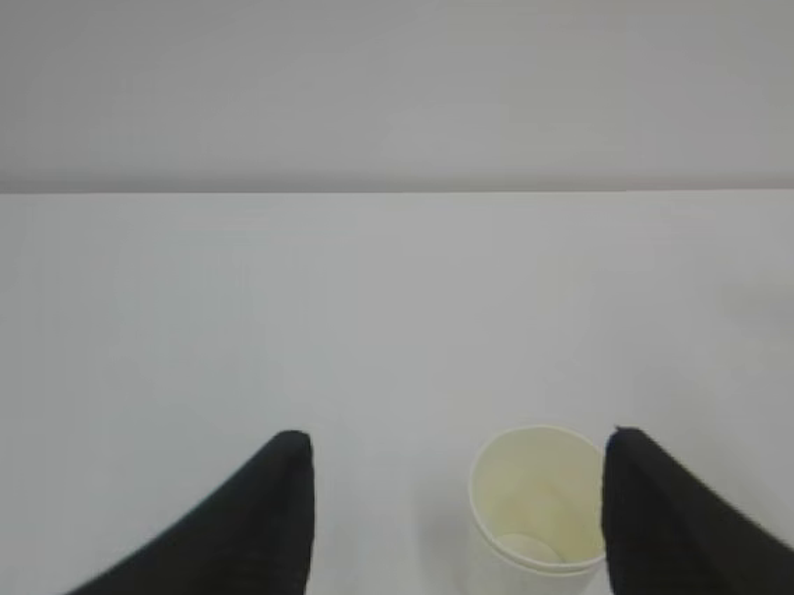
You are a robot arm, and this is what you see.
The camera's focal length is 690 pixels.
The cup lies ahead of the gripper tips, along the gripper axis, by 19.2 cm.
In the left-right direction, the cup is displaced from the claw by 4.1 cm right.
